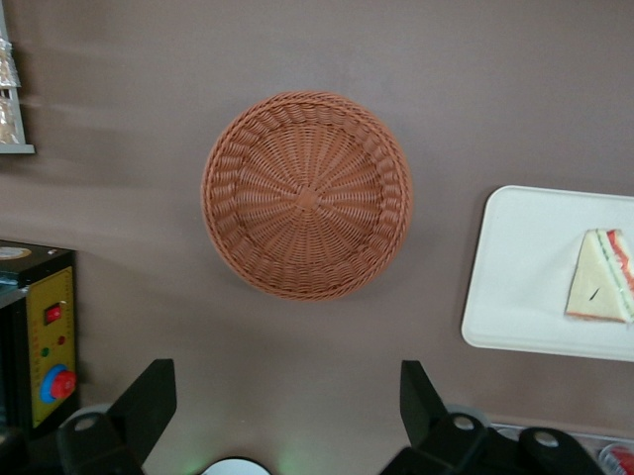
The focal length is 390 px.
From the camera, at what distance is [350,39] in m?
0.530

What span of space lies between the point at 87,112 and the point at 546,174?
68.6 centimetres

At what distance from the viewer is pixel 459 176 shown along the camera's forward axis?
572mm

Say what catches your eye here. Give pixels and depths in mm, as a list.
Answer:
- black box [35,336]: 547 mm
- tray [526,276]: 604 mm

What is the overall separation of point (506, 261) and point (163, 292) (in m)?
0.553

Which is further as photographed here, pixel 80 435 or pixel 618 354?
pixel 618 354

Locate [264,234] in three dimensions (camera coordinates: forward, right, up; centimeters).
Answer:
(58.6, -8.3, 1.3)

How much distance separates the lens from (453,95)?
544 mm

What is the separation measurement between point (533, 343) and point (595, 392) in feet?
0.489

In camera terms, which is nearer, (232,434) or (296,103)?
(296,103)

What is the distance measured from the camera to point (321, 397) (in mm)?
672

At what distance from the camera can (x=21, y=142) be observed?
0.554 metres

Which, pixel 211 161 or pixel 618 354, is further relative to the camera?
pixel 618 354

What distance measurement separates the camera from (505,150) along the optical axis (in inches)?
22.08

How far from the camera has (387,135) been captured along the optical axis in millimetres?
501

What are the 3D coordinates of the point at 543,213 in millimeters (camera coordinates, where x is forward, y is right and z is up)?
(579, 339, 45)

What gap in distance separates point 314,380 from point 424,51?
0.544m

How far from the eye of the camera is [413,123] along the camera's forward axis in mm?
555
